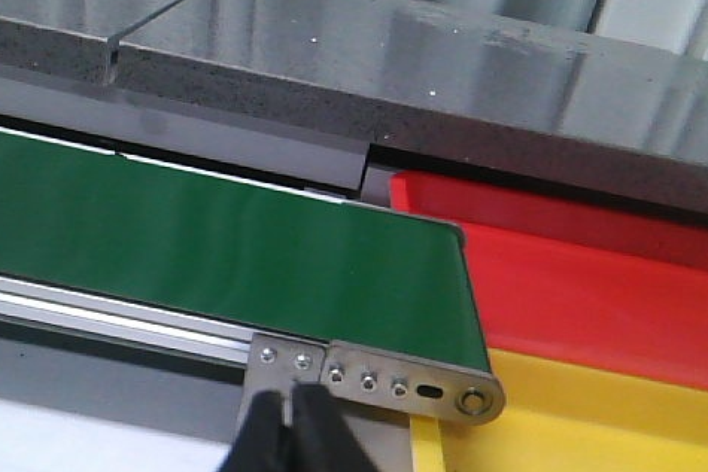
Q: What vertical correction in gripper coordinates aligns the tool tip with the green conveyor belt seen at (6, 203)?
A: down: 4.3 centimeters
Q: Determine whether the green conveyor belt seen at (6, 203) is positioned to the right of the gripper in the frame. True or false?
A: false
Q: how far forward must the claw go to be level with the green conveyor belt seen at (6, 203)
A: 26.7 centimeters
